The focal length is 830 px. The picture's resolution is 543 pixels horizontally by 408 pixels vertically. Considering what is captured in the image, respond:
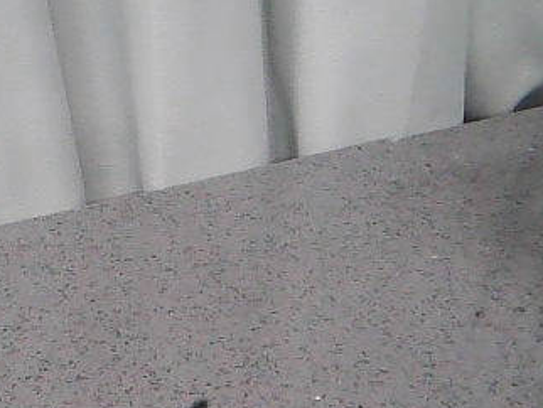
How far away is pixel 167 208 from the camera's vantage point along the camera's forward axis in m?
0.530

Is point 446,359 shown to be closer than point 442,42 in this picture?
Yes

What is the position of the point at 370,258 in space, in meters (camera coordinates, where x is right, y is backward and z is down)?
(0.057, -0.497, 0.032)

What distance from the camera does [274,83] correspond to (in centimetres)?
57.0

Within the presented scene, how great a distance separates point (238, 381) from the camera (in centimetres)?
41.4

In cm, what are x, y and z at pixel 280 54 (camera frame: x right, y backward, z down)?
(0.5, -55.7, -9.8)

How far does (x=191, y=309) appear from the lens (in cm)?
45.4

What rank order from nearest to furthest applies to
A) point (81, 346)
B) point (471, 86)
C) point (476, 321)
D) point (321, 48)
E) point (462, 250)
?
1. point (81, 346)
2. point (476, 321)
3. point (462, 250)
4. point (321, 48)
5. point (471, 86)

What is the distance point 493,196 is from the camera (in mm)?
552

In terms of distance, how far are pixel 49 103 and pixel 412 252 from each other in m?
0.230

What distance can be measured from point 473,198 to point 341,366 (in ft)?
0.575

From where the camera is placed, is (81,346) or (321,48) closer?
(81,346)

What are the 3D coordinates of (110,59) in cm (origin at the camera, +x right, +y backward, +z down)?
(-9.8, -50.3, -8.8)

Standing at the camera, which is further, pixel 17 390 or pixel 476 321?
pixel 476 321

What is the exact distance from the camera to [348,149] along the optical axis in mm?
591

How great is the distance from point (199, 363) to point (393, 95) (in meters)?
0.251

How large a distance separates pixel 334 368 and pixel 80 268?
16.0 centimetres

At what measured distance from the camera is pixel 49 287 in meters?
0.463

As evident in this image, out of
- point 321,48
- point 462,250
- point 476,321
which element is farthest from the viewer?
point 321,48

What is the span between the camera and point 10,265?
0.476m

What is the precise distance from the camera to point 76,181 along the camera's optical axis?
1.705 feet

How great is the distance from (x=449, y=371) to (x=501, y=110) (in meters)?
0.312

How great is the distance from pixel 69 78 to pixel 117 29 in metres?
0.042
